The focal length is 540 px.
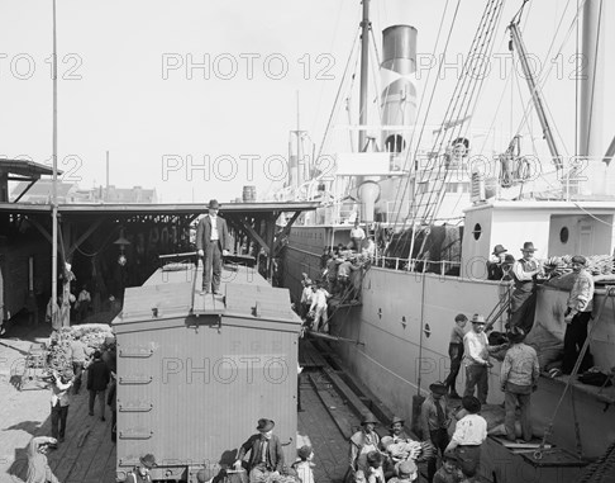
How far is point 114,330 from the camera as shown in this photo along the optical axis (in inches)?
276

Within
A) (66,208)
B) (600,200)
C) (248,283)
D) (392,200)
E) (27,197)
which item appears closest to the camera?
(248,283)

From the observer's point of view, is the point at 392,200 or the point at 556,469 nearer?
the point at 556,469

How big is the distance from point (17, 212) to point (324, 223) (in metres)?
14.1

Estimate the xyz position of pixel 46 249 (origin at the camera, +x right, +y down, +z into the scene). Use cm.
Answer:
(-1133, 33, 2278)

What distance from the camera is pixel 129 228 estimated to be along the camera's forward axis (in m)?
24.8

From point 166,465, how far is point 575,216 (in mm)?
10104

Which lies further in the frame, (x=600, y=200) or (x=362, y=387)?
(x=362, y=387)

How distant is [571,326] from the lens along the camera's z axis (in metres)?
7.84

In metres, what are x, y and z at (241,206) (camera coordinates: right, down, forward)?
(-2.34, -1.24, 18.78)

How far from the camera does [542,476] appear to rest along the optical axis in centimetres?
827

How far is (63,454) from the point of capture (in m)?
9.38

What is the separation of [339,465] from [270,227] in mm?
12949

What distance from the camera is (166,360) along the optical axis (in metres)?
7.02

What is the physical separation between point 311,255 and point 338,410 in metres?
14.7

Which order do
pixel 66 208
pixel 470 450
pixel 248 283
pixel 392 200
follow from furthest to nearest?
pixel 392 200 → pixel 66 208 → pixel 248 283 → pixel 470 450

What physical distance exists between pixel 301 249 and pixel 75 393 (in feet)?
63.4

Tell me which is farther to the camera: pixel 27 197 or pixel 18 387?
pixel 27 197

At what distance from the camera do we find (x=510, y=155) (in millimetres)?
12855

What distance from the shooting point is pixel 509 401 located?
748cm

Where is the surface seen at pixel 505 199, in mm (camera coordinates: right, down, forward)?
(4463, -940, 12305)

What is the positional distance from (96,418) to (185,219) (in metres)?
18.1

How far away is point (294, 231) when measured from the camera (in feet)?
114
